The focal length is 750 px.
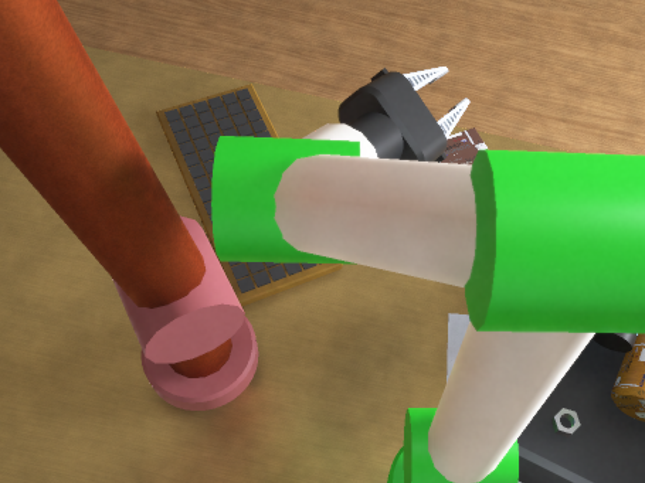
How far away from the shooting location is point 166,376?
798 millimetres

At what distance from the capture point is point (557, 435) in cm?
78.7

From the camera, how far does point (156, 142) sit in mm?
996

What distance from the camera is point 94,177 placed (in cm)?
47.8

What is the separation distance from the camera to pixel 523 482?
761 millimetres

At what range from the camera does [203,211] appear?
92.5 centimetres

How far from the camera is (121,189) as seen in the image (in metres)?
0.501

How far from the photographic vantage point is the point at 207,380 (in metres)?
0.795
